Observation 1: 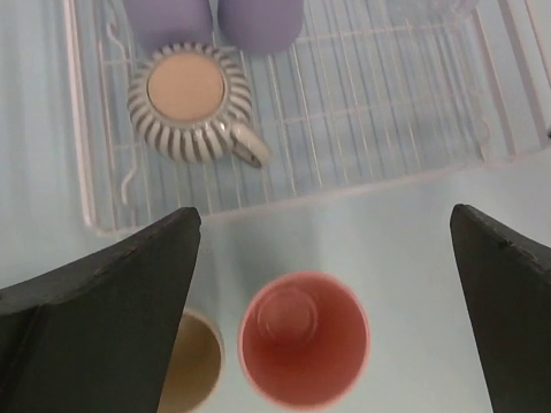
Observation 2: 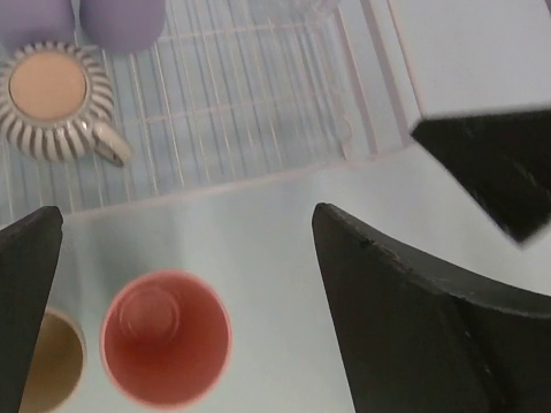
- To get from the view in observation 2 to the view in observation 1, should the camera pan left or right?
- left
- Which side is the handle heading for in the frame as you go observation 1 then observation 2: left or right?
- left
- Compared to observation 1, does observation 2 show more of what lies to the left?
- no
